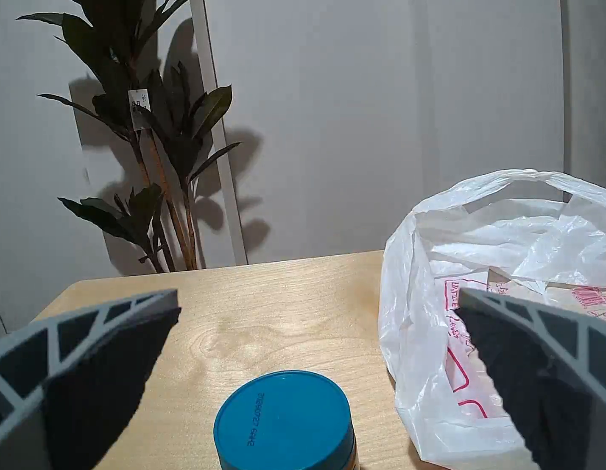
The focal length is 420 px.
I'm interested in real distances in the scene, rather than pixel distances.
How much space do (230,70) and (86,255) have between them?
40.66 inches

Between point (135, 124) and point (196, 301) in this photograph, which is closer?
point (196, 301)

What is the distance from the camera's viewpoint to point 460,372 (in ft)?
1.049

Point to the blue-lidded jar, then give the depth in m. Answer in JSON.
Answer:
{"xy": [287, 454], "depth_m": 0.203}

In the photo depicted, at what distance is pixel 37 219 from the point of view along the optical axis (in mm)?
1775

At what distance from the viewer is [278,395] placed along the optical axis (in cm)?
23.9

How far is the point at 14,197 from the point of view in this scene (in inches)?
68.61

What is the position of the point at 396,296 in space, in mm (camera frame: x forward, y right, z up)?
(371, 83, -56)

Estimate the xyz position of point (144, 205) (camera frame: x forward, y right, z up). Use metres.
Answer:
(1.207, -0.466, 0.080)

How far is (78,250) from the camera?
181.7cm

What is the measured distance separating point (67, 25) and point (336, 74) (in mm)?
936

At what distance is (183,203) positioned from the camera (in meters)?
1.511

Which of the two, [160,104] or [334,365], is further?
[160,104]

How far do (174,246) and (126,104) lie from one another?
1.827ft

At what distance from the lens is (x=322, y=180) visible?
169.4 cm

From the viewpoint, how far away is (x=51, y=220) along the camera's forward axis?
1772 mm

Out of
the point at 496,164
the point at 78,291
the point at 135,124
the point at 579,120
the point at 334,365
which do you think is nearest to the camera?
the point at 334,365

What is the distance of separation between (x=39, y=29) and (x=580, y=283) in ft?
6.314
